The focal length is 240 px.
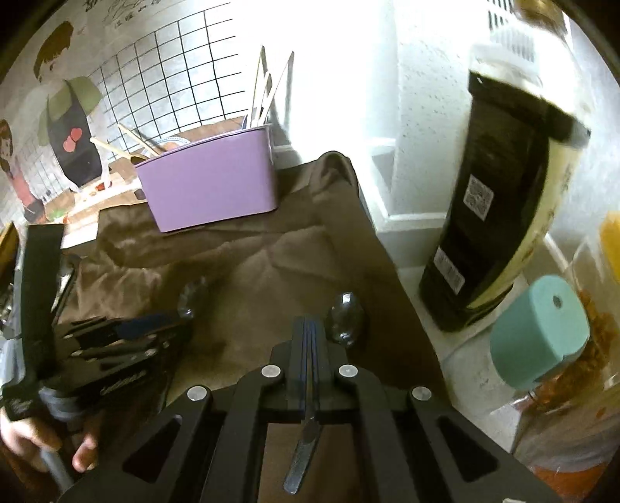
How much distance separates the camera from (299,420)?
2.55 inches

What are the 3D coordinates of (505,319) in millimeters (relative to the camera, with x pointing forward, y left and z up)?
(89, -102, -29)

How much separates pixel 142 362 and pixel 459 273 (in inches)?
8.29

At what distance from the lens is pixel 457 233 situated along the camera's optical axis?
136 millimetres

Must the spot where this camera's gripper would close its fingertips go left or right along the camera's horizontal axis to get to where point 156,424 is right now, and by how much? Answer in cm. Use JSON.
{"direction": "left", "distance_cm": 4.6}

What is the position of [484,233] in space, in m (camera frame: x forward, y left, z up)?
(0.111, -0.103, 0.017)

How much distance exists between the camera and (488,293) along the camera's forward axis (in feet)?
0.434

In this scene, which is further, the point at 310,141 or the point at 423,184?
the point at 310,141

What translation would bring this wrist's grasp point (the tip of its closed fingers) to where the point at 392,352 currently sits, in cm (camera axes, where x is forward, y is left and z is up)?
(1.2, -5.4, -2.2)

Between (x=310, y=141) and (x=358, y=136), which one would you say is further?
(x=310, y=141)

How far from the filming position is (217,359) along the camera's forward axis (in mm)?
181

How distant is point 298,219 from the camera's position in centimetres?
27.4

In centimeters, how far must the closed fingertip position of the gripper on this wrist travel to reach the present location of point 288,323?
7.3

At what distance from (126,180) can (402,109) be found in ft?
1.582

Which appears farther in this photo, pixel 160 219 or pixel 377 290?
pixel 160 219

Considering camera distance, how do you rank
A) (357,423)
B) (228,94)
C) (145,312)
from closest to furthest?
(357,423), (145,312), (228,94)

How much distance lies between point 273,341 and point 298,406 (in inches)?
4.94

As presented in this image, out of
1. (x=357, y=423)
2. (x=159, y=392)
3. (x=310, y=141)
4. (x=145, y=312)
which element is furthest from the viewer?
(x=310, y=141)

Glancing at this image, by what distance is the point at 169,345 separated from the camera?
0.154m

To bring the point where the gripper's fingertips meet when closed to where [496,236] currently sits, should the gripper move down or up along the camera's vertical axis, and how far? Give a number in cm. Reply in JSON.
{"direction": "up", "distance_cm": 5.1}

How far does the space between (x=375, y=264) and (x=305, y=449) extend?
134 mm

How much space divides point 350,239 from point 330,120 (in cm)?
21.9

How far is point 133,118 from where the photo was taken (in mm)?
262

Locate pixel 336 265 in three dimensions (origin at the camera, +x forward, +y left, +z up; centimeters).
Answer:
(22.7, -2.6, -0.3)

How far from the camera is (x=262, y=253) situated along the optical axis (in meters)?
0.249

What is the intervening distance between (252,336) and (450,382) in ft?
0.528

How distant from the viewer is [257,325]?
19.9cm
